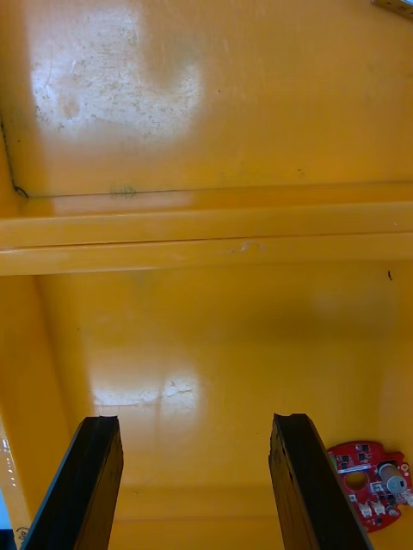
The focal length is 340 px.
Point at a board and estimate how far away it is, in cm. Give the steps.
Position in the image: (372, 493)
Edge pixels: (360, 441), (395, 521)
Size in pixels = √((395 - 360)² + (521 - 441)²) = 87 px
Actual size ≈ 7.9 cm
Depth = focal length × actual size / size in pixels = 340 × 7.9 / 87 = 30.9 cm
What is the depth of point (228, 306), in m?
0.253
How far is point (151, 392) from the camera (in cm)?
27.8
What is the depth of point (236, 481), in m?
0.305
